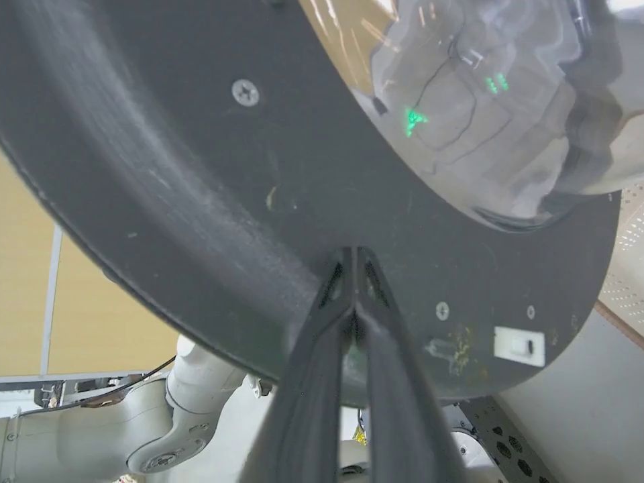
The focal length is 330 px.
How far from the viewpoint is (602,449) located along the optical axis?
0.44 m

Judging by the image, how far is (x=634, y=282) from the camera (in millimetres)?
420

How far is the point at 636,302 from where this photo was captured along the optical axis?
0.39 m

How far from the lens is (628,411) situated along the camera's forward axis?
1.393 feet

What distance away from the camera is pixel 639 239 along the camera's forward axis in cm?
43.1

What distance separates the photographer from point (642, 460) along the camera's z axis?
15.79 inches
